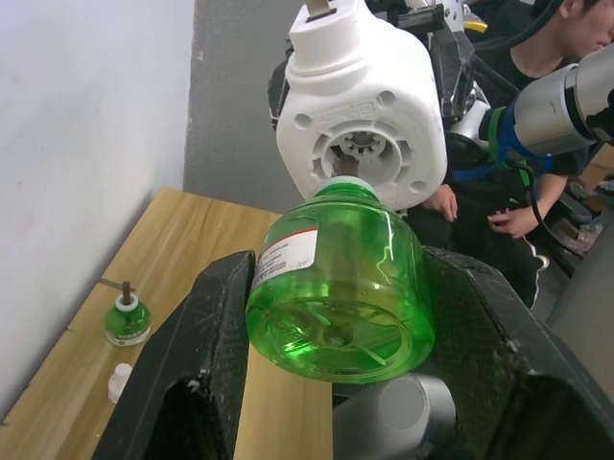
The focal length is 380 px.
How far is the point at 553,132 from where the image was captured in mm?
269

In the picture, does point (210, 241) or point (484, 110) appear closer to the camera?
point (484, 110)

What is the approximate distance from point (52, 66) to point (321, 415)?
400 millimetres

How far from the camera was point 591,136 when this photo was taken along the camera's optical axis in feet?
0.85

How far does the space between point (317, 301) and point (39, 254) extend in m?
0.34

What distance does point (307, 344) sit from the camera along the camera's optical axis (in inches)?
3.52

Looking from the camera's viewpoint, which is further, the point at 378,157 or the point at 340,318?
the point at 378,157

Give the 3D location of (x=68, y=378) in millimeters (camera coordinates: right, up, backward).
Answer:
(-227, -142, -350)

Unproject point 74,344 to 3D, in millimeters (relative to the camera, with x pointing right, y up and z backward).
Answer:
(-237, -118, -374)

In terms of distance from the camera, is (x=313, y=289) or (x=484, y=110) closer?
(x=313, y=289)

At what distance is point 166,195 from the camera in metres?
0.60

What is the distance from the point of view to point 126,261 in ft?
1.55

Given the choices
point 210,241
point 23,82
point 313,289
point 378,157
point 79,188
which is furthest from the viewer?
point 210,241

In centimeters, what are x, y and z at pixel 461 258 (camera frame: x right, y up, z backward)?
(3.4, -0.7, -8.3)

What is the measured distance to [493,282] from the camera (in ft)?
0.23

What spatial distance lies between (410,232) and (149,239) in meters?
0.49

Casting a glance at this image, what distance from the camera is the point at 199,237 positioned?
54.1 centimetres

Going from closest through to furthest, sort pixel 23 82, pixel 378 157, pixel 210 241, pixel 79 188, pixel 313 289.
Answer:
pixel 313 289 → pixel 378 157 → pixel 23 82 → pixel 79 188 → pixel 210 241

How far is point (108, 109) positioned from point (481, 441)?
0.44 m

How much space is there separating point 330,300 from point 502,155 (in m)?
0.28

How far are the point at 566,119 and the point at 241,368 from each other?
285 mm

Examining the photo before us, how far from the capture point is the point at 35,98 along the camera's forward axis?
0.903 feet

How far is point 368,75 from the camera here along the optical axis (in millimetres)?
104
